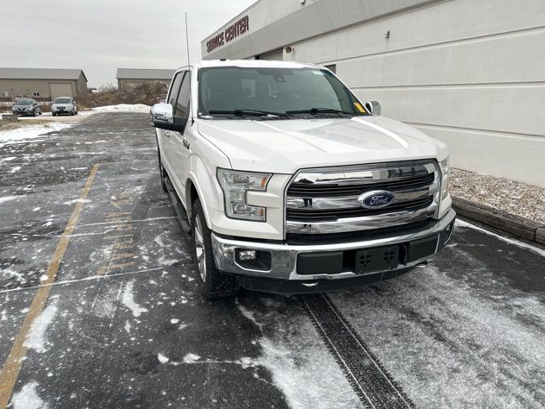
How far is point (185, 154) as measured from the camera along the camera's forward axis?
3579 millimetres

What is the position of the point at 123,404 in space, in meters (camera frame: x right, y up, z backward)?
(-0.86, -1.15, -2.20)

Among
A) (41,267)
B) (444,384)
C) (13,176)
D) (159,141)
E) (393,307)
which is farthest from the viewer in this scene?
(13,176)

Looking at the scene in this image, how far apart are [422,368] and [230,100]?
281cm

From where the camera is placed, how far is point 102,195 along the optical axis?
6.63 meters

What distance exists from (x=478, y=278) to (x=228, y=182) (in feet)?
8.97

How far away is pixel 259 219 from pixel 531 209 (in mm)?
4565

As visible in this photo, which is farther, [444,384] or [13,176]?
[13,176]

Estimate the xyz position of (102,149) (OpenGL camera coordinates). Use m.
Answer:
(-5.54, 1.78, -12.35)

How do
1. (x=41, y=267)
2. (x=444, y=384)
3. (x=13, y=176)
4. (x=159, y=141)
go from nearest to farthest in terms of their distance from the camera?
(x=444, y=384), (x=41, y=267), (x=159, y=141), (x=13, y=176)

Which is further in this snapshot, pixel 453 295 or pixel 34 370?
pixel 453 295

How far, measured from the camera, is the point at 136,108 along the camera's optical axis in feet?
163

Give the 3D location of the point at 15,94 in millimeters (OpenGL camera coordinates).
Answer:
(-51923, 22178, -76519)

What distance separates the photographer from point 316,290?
8.63 ft

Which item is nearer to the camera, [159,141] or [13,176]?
[159,141]

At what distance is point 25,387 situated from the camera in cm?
231

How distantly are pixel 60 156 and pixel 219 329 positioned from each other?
33.5 ft

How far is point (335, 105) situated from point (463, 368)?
8.92 feet

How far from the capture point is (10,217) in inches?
218

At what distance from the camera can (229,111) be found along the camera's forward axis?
11.9 feet

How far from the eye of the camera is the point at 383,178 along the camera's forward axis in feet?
8.33

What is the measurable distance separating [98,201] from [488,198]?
618cm

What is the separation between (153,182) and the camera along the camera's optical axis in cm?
762
